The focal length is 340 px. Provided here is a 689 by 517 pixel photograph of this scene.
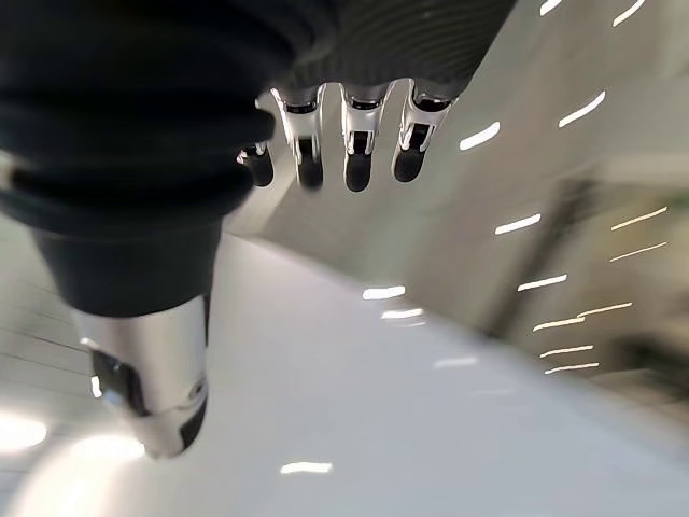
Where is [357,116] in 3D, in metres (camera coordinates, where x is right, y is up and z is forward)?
(0.014, 0.073, 0.157)

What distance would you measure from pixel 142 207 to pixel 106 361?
1.26 inches

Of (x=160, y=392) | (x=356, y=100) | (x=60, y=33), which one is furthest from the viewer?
(x=356, y=100)

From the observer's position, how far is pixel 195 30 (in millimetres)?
44

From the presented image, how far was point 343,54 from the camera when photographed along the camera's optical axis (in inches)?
3.26

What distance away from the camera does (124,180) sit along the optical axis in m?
0.047

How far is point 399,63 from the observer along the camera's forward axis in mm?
90

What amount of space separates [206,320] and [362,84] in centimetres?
7.8

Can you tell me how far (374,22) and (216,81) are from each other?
0.048 meters

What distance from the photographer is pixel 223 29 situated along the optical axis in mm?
46

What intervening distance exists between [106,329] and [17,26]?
0.043m

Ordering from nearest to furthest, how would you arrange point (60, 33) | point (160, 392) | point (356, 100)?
1. point (60, 33)
2. point (160, 392)
3. point (356, 100)

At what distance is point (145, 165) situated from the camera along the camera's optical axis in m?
0.047

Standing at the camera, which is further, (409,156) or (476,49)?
(409,156)

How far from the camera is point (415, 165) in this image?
0.184m

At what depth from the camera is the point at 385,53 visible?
85 mm

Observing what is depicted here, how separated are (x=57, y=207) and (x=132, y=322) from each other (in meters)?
0.021

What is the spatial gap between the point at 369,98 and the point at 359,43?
0.171 ft

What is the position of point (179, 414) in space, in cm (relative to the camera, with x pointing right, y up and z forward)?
(-3.4, -3.2, 7.8)

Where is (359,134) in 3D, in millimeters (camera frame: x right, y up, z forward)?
(16, 70, 170)

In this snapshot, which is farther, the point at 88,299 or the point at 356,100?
the point at 356,100

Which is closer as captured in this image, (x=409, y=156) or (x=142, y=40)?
(x=142, y=40)

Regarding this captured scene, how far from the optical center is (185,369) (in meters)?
0.071
